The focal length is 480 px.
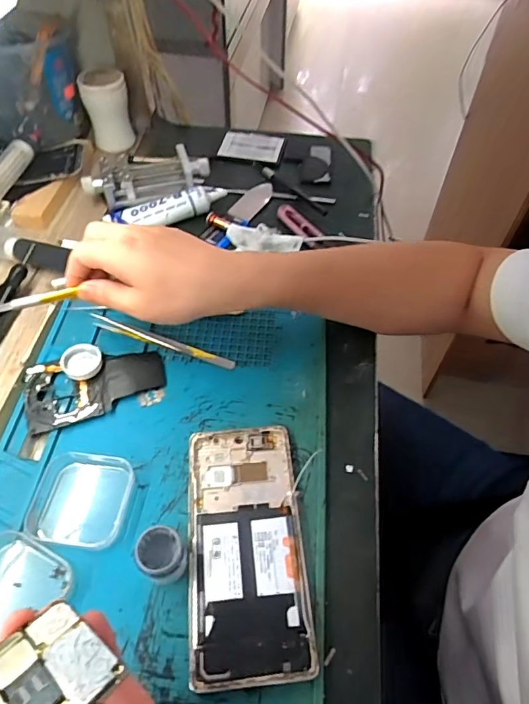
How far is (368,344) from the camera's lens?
1.405 feet

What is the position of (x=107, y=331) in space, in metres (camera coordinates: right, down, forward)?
(-0.141, -0.018, 0.429)

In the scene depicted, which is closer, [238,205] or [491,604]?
[491,604]

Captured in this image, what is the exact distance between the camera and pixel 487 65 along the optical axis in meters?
1.039

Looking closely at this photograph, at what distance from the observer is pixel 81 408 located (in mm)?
381

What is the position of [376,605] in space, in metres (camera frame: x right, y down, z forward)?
(0.072, 0.164, 0.306)

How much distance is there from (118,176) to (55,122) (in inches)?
5.48

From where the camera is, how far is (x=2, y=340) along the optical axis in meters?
0.439

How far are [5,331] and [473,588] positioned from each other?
475mm

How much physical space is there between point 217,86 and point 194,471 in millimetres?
1138

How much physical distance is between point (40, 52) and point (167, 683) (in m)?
0.589

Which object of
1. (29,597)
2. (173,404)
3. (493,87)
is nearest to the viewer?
(29,597)

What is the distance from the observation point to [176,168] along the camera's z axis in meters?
0.550

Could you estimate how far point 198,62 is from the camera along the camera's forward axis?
3.744 feet

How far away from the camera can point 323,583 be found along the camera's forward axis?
1.015ft

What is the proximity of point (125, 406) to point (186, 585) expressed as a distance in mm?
147

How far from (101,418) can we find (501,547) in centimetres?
35.6

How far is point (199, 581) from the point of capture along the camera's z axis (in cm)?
30.4

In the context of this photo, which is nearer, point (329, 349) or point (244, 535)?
point (244, 535)

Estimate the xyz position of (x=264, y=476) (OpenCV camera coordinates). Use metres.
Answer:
(0.000, 0.092, 0.351)

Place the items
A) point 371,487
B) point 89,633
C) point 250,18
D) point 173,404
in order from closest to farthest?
point 89,633, point 371,487, point 173,404, point 250,18

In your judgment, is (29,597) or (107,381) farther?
(107,381)

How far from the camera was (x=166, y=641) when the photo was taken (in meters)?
0.291
